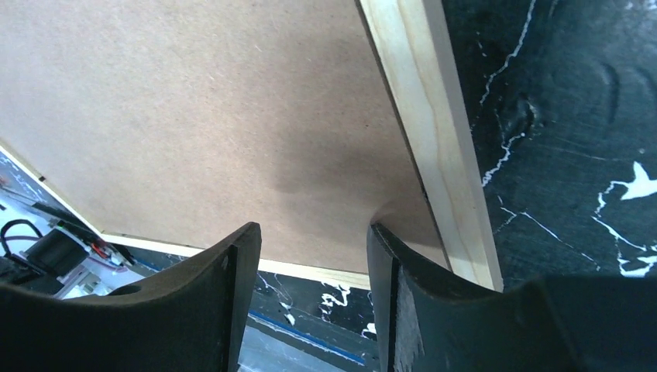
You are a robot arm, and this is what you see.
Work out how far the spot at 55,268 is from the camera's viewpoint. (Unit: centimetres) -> 46.3 centimetres.
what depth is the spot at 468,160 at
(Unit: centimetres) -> 11.2 centimetres.
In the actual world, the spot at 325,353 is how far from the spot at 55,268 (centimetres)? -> 39.5 centimetres.
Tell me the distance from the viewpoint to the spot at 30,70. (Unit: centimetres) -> 20.4 centimetres.
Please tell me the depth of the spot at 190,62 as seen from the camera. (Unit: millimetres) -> 135 millimetres.
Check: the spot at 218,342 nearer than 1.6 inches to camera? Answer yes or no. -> No.
